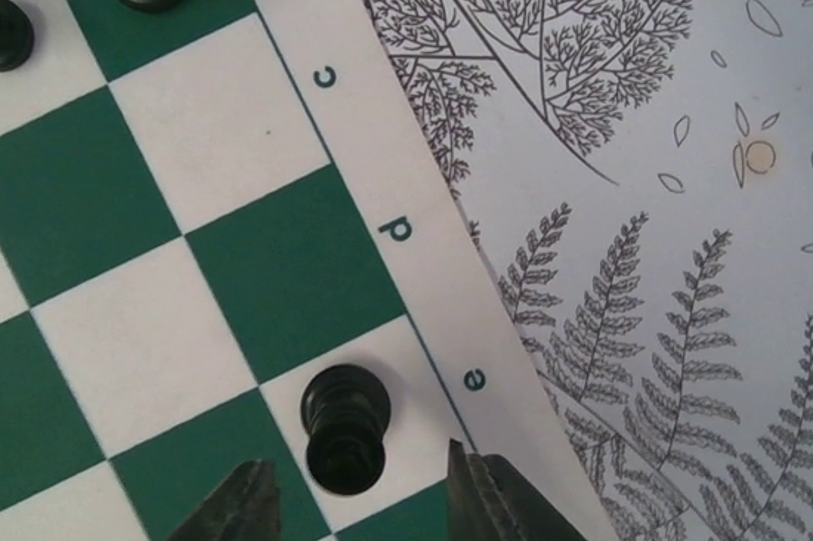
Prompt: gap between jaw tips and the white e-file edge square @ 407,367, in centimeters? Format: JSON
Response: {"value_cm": 4.8}

